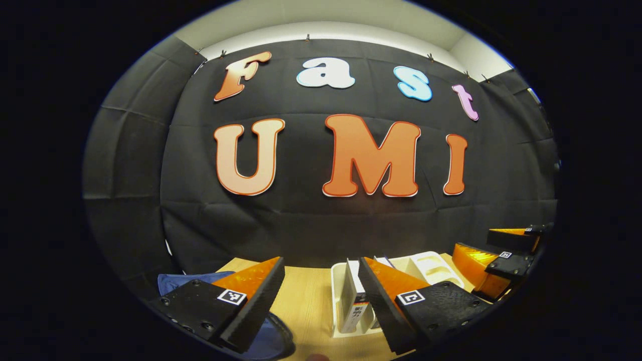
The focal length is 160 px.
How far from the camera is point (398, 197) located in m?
0.59

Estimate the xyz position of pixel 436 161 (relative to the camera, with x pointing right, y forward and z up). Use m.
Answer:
(0.518, 0.566, 0.108)

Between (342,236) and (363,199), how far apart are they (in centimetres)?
19.7

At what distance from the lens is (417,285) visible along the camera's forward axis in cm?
7.1

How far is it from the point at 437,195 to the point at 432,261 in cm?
33.8

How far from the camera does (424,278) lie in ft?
1.05

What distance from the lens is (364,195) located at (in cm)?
58.9

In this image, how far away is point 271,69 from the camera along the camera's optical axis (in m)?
0.55

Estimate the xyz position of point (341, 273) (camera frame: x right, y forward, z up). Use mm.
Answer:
(72, 430, -322)

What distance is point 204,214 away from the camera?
598 millimetres

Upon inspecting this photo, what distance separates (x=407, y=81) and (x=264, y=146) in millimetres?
744

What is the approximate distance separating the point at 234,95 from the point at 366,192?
0.75 m

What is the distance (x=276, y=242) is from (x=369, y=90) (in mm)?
846

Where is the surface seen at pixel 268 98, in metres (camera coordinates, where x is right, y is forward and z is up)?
(-0.210, 0.556, 0.401)

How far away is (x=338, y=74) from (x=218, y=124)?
0.58 m

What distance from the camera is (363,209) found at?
0.60 metres

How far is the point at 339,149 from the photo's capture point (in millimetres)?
561

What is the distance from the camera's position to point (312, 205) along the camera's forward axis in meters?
0.60
